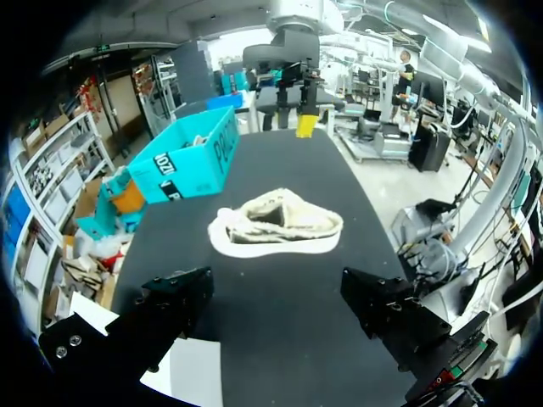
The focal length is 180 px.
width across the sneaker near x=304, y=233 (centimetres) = 11.8
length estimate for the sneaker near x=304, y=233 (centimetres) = 26.6
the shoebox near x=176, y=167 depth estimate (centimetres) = 41.5
